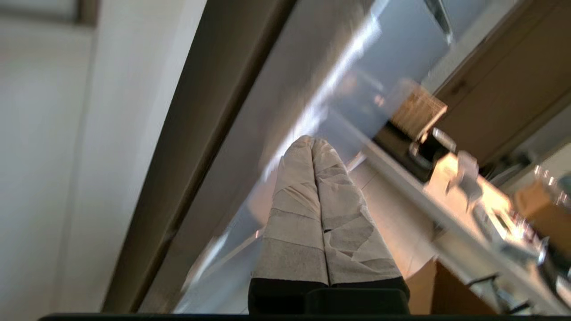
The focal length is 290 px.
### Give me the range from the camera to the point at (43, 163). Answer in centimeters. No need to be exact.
Maybe 17 cm.

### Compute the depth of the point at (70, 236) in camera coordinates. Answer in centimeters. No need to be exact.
That's 24 cm.

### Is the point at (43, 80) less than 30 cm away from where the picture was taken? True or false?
True

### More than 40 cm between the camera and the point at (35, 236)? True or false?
False

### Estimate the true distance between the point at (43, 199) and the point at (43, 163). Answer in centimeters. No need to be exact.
My estimate is 3 cm.

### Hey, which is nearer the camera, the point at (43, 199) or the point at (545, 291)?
Pretty sure it's the point at (43, 199).

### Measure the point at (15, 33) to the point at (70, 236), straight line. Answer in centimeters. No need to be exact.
That's roughly 18 cm.

